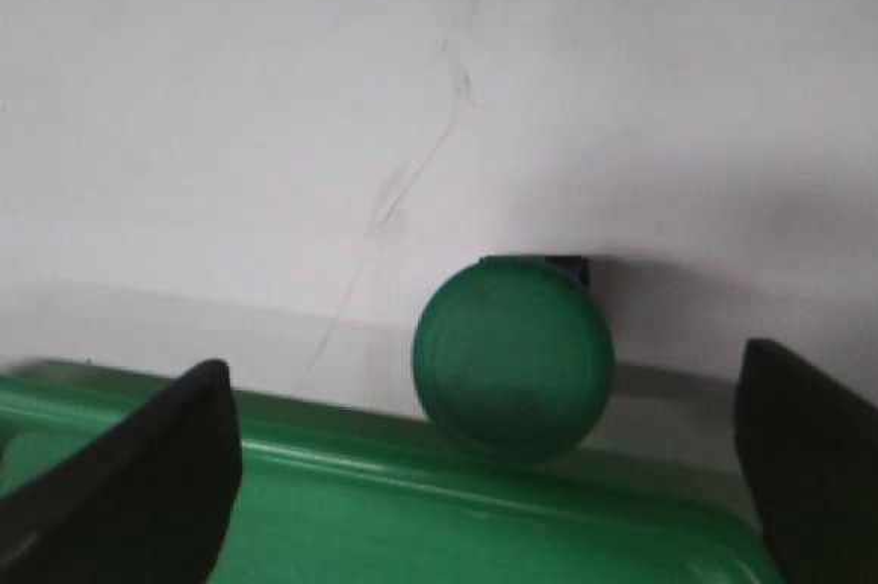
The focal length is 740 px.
the green cap at (515,357) real width:
3.9 cm.
estimated depth of the green cap at (515,357):
14.2 cm.
